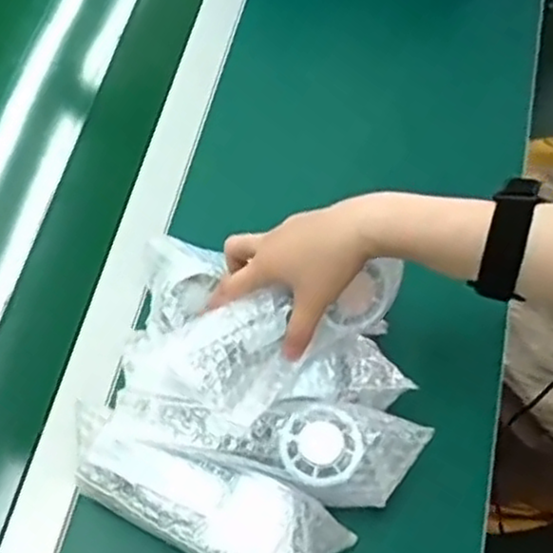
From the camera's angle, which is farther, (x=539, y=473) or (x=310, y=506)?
(x=539, y=473)

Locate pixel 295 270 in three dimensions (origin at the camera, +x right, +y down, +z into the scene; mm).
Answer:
(12, -3, 493)

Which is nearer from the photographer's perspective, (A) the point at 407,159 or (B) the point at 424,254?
(B) the point at 424,254

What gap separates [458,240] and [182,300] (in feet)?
0.68

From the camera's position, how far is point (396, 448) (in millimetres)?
503

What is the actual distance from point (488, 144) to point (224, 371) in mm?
848

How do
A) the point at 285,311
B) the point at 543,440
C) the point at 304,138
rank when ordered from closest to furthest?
the point at 285,311
the point at 543,440
the point at 304,138

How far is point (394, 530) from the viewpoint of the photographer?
569 millimetres

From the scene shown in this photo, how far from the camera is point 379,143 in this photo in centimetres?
120.9

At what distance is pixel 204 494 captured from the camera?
49.6cm

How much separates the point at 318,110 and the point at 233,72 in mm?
143

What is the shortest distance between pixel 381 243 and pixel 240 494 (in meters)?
0.19

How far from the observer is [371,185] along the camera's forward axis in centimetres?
127.7

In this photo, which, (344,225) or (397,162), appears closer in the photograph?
(344,225)

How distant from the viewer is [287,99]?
1147 mm

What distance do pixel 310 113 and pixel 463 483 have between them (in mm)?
722

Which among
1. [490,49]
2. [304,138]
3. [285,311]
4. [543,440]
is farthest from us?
[304,138]

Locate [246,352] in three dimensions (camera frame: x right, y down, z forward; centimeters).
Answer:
(-2.1, 5.2, 50.4)

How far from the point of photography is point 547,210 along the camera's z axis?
44.0 cm

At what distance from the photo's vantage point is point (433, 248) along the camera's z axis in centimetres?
45.4

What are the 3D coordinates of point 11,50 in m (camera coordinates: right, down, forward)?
(-0.402, -0.341, 1.127)

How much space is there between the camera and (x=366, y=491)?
0.50 m

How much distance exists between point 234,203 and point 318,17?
1.205ft
